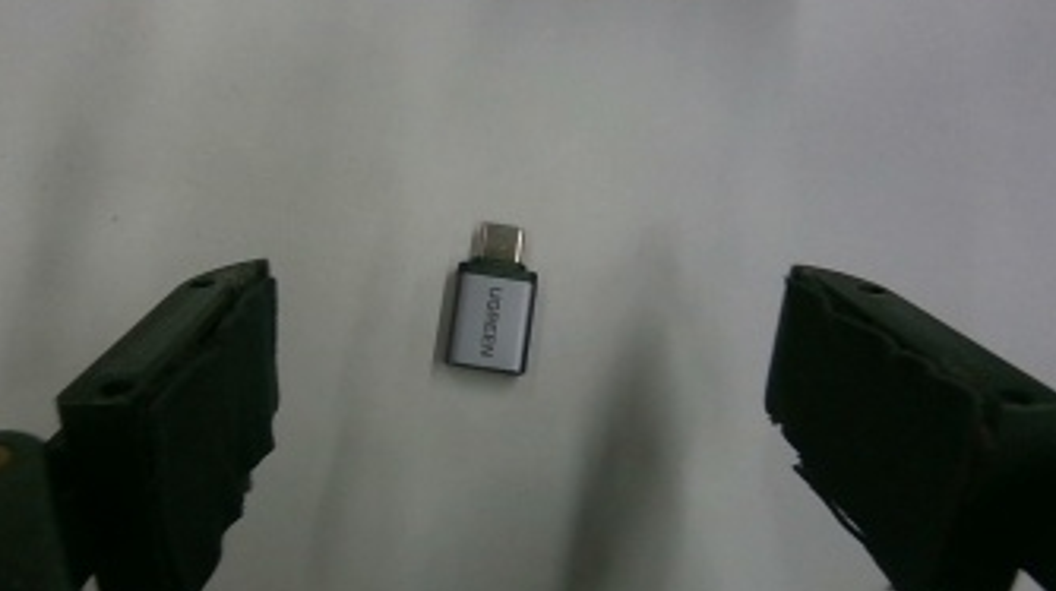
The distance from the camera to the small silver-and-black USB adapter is 0.121 m.
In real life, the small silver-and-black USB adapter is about 0.026 m long.
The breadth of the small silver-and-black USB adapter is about 0.013 m.
